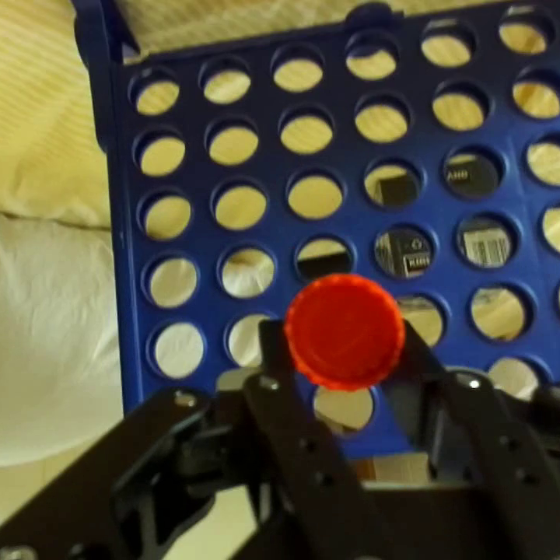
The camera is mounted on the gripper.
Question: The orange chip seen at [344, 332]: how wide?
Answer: ~1.3 inches.

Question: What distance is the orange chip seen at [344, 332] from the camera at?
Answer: ~5.9 inches.

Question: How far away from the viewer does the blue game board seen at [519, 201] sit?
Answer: ~9.4 inches.

